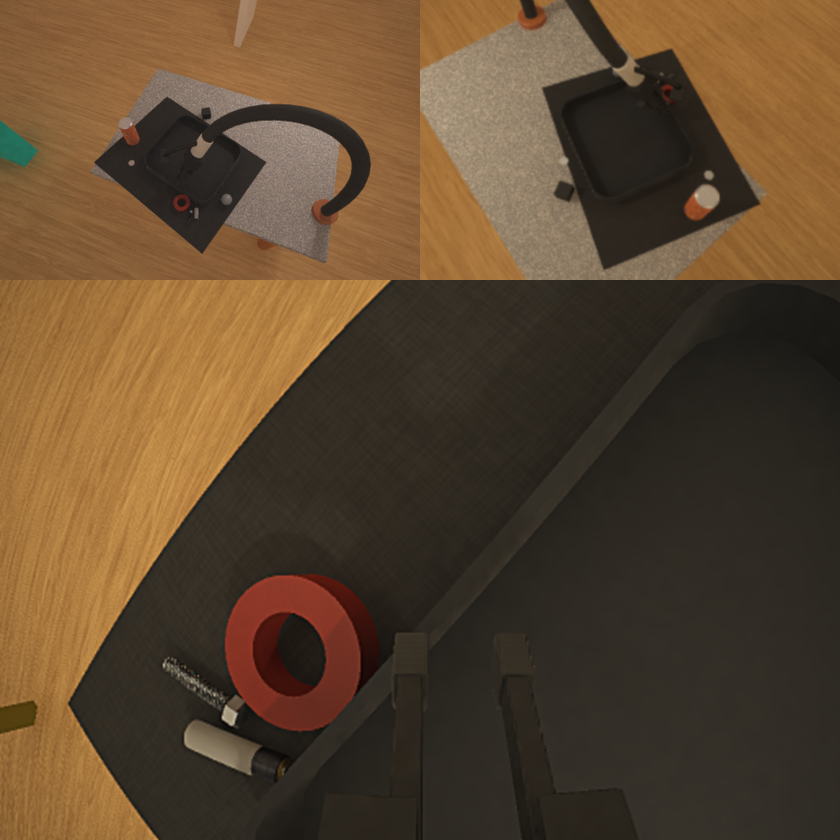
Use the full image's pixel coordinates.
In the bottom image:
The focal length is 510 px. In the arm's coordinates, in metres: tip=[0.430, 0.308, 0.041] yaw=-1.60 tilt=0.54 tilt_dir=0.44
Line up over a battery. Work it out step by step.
Battery: pixel (237, 751)
Where the gripper would land: (482, 631)
Offset right in the picture ≈ -0.099 m
Offset up in the picture ≈ -0.058 m
Picture right, in the arm's axes = (cos(yaw), sin(yaw)) = (cos(-1.60), sin(-1.60)) = (-0.029, -1.000)
Picture up, in the arm's axes = (-sin(yaw), cos(yaw)) = (1.000, -0.029)
Move = offset right × picture right + offset up × picture up = -0.099 × (-0.029, -1.000) + (-0.058) × (1.000, -0.029) = (-0.055, 0.101) m
Goal = tip + move = (0.430, 0.308) + (-0.055, 0.101) = (0.375, 0.409) m
Length of the move = √((-0.055)² + 0.101²) = 0.115 m
Lined up before the move (within 0.02 m)? 0.115 ≥ 0.02, so no
